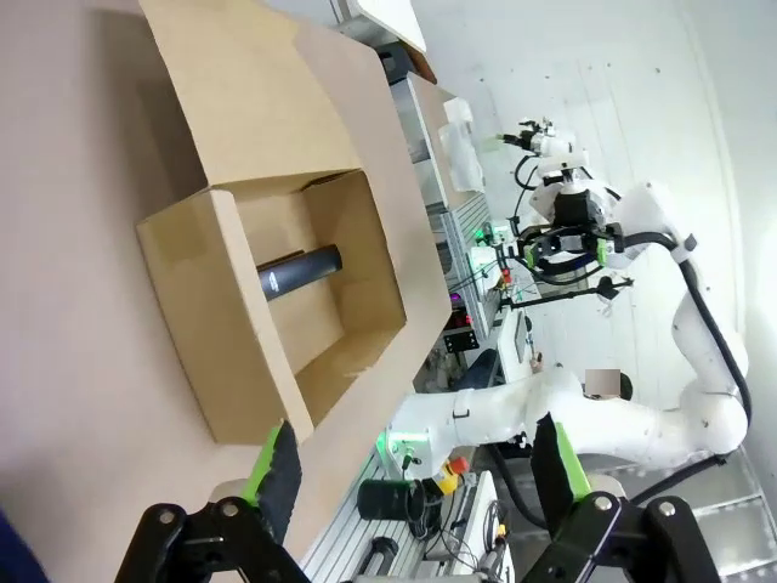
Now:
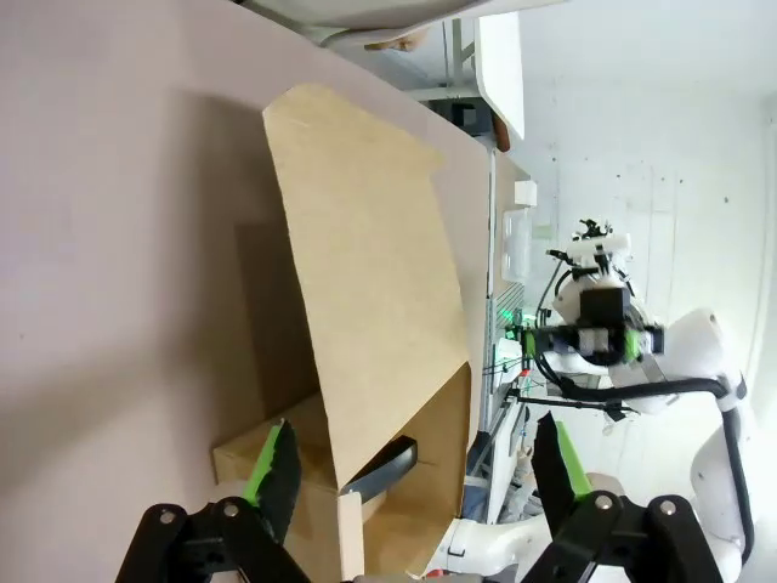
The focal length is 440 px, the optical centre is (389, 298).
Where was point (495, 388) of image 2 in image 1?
[481, 295]
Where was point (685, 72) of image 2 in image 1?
out of view
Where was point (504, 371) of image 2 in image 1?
[484, 276]
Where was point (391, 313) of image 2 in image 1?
[253, 96]
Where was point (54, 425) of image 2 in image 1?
[17, 186]
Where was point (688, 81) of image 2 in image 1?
out of view
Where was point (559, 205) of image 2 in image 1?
[499, 121]
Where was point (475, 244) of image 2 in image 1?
[385, 126]
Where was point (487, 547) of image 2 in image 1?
[490, 406]
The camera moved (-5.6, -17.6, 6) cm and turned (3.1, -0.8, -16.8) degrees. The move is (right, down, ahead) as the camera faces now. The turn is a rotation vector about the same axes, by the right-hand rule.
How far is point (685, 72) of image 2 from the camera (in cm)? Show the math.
Same point in image 1: out of view, so can't triangulate
Depth: about 211.5 cm
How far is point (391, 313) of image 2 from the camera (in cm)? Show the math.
Same point in image 1: (253, 96)
Lens distortion: too large to triangulate
Depth: about 26.3 cm
